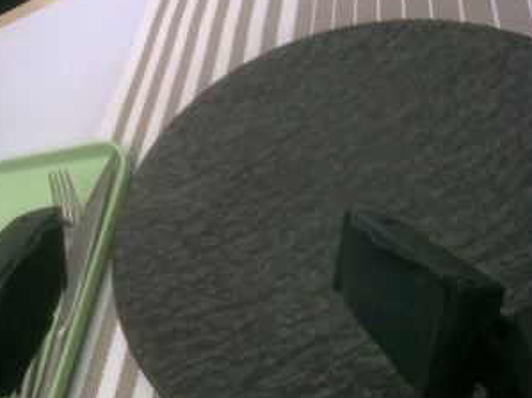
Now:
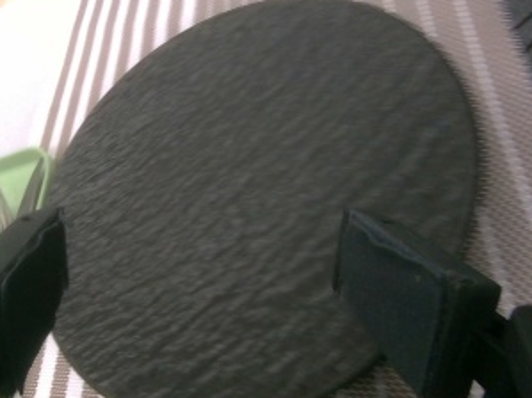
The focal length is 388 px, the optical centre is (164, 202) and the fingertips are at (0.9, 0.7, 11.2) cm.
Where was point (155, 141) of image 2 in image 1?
[249, 154]
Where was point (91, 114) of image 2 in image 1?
[179, 116]
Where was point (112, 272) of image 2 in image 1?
[197, 288]
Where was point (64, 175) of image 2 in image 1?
[145, 176]
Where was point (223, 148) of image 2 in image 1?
[330, 172]
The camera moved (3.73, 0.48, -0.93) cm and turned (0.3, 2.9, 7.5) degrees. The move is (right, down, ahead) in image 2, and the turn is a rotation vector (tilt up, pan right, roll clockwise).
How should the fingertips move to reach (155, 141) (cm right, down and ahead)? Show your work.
In image 1: (249, 154)
Lens distortion: small
Corrected for the turn = (249, 154) rotated by (-0.3, -2.9, -7.5) degrees = (222, 147)
Disparity in x = 222 - 155 = 67 px
Pixels from centre = 222 - 164 = 58 px
Depth = (focal length × move right - pixels from centre × move ahead) / disparity = (388 × 3.73 - 58 × (-0.93)) / 67 = (1447.24 - (-53.94)) / 67 = 1501.18 / 67 = 22.4 cm
Right of the camera = (x - centre x) × depth / focal length = (155 - 164) × 22.4 / 388 = -0.5 cm
Down from the camera = (y - centre y) × depth / focal length = (141 - 202) × 22.4 / 388 = -3.5 cm
From the fingertips = (right, down, depth) - fingertips = (-0.5, -3.5, 22.4) - (0.9, 0.7, 11.2) = (-1.4, -4.2, 11.2) cm
Between the fingers? no
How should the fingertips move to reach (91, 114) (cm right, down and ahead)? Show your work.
In image 1: (179, 116)
Lens distortion: small
Corrected for the turn = (179, 116) rotated by (-0.3, -2.9, -7.5) degrees = (148, 118)
Disparity in x = 148 - 91 = 57 px
Pixels from centre = 148 - 164 = -16 px
Depth = (focal length × move right - pixels from centre × move ahead) / disparity = (388 × 3.73 - (-16) × (-0.93)) / 57 = (1447.24 - 14.88) / 57 = 1432.36 / 57 = 25.1 cm
Right of the camera = (x - centre x) × depth / focal length = (91 - 164) × 25.1 / 388 = -4.7 cm
Down from the camera = (y - centre y) × depth / focal length = (114 - 202) × 25.1 / 388 = -5.7 cm
From the fingertips = (right, down, depth) - fingertips = (-4.7, -5.7, 25.1) - (0.9, 0.7, 11.2) = (-5.6, -6.4, 13.9) cm
Between the fingers? no
